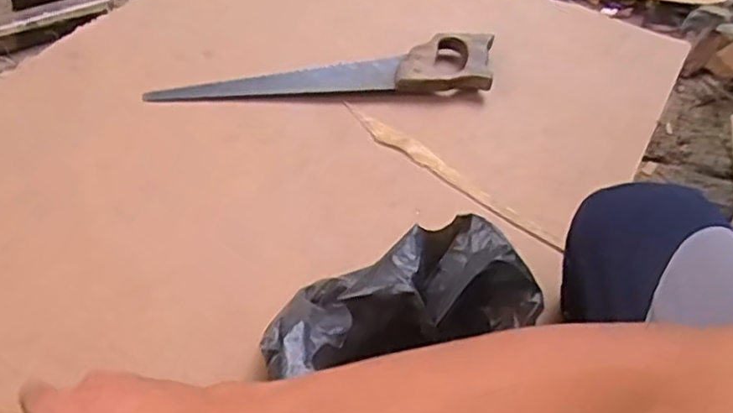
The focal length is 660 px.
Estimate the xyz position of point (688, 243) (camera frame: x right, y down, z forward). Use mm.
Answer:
(232, 27, 503)

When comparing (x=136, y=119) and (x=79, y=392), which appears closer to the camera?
(x=79, y=392)

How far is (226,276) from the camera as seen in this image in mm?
589

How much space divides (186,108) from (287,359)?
34.8 centimetres

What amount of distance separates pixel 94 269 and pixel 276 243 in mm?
168

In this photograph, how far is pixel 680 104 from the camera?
1490 millimetres

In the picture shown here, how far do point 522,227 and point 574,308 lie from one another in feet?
0.507

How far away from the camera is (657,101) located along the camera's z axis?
881 millimetres

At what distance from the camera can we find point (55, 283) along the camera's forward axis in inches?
21.80

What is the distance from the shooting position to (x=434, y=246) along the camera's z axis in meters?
0.503

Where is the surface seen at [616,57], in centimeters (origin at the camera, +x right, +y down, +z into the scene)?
(32.6, -19.5, 91.5)

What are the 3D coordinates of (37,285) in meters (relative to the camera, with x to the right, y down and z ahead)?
(-0.287, 0.069, 0.549)

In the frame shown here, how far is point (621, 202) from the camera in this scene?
1.810 ft

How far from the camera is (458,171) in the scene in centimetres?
72.1

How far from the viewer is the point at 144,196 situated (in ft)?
2.080

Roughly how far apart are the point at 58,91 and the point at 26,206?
0.170 m

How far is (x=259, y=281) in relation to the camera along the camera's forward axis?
593 millimetres

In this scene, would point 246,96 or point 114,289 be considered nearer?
point 114,289

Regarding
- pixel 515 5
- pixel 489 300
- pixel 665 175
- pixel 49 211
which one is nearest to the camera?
pixel 489 300

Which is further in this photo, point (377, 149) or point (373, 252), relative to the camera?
point (377, 149)

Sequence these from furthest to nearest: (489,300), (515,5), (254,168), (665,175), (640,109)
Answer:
(665,175) → (515,5) → (640,109) → (254,168) → (489,300)

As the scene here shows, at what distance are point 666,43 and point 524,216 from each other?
0.439 metres

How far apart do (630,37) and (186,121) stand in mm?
626
